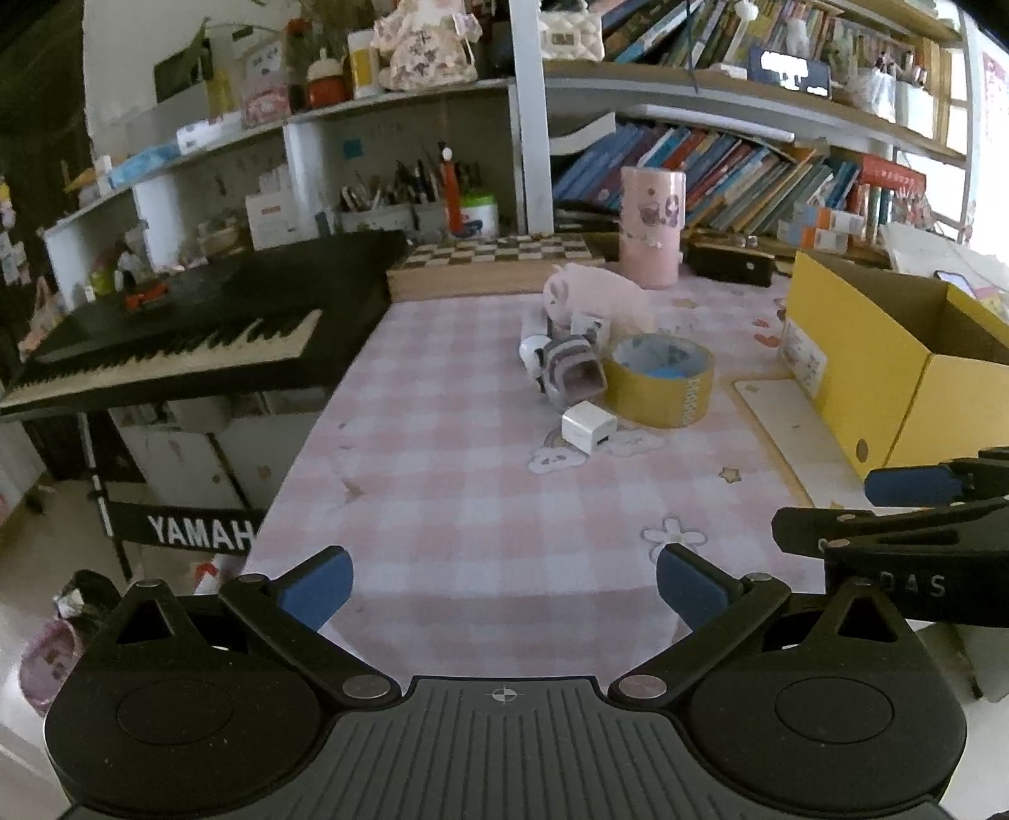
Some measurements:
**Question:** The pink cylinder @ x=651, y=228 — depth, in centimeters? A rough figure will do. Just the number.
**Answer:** 56

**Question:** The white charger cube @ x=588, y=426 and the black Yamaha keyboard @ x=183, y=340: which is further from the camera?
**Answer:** black Yamaha keyboard

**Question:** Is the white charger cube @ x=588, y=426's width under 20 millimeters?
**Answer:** no

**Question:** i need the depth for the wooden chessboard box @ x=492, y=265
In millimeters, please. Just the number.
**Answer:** 582

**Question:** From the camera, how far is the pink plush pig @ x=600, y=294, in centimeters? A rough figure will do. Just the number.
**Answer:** 40

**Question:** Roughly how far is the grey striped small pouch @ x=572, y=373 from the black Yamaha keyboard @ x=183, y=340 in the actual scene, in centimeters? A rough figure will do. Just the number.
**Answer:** 58

